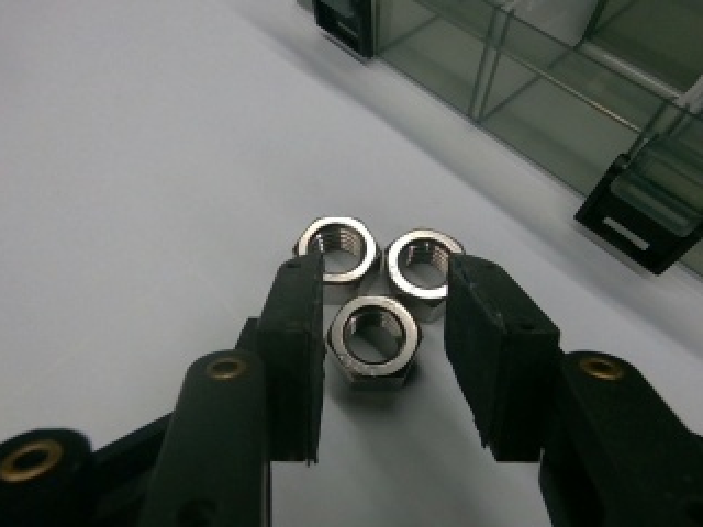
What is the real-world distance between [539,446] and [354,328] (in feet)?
0.156

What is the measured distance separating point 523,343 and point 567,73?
8.4 centimetres

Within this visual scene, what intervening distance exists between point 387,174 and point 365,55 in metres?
0.051

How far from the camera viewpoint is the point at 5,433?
4.49 inches

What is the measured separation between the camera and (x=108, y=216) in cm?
14.5

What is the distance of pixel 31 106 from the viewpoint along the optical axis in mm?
169

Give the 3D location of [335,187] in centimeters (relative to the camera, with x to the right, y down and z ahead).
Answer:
(-0.5, -2.4, 14.9)

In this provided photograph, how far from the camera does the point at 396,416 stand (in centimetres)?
11.6

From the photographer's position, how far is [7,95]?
0.562 feet

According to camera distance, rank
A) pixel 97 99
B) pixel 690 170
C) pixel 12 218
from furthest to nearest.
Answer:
pixel 97 99, pixel 12 218, pixel 690 170

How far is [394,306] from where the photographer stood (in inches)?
3.96

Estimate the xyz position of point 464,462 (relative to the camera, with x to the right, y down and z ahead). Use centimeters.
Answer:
(2.6, 4.6, 11.0)

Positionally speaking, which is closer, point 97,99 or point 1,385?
point 1,385

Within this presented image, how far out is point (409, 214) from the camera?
0.144 meters

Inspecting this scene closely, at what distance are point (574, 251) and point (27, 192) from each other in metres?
0.169

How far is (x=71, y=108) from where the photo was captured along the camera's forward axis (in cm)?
16.8

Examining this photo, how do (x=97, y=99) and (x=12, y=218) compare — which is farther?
(x=97, y=99)

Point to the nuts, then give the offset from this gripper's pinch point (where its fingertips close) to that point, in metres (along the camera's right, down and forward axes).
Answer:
(374, 334), offset (-0.002, 0.010, -0.003)
